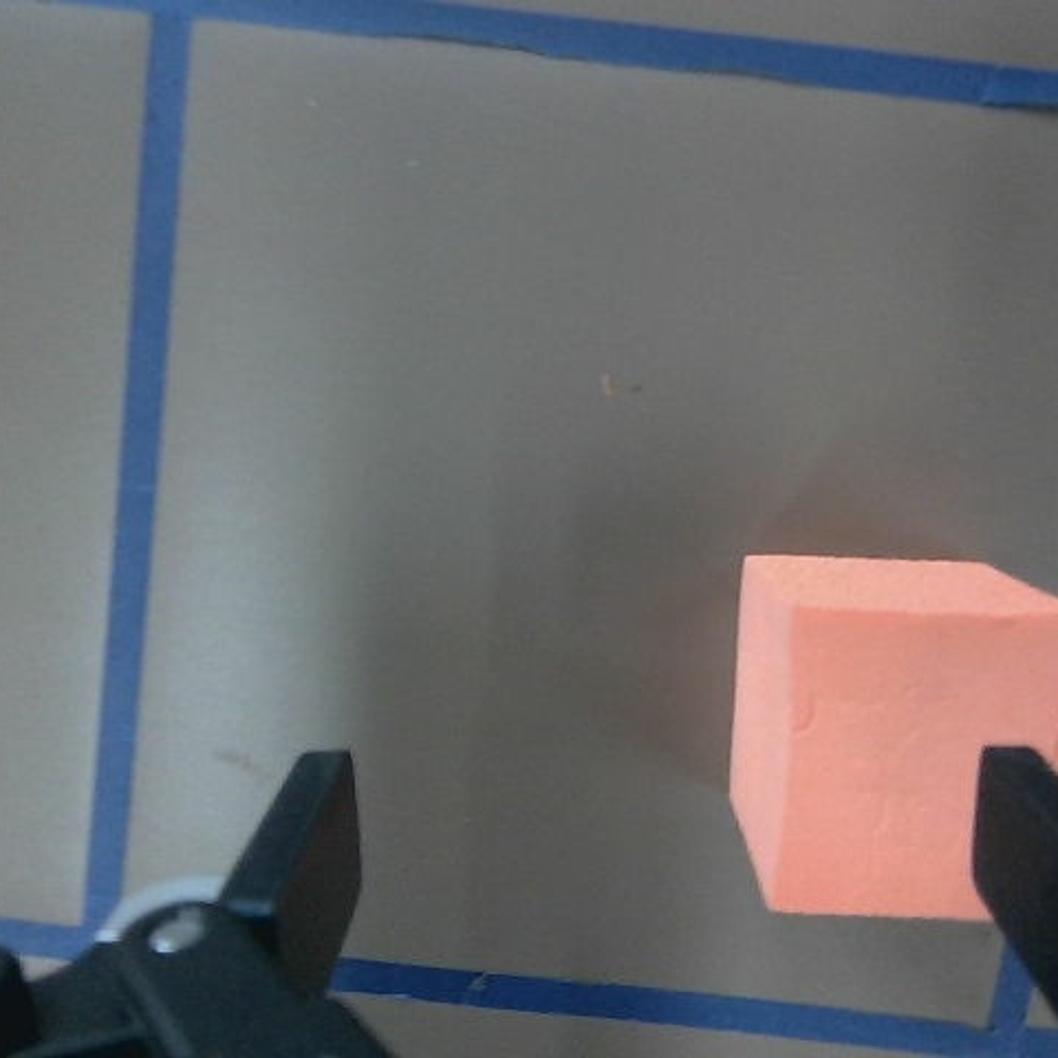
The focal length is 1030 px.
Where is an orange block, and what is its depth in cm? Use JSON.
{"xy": [882, 666], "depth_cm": 20.0}
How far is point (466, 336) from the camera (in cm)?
25.1
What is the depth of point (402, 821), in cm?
26.9
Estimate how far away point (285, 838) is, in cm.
12.1
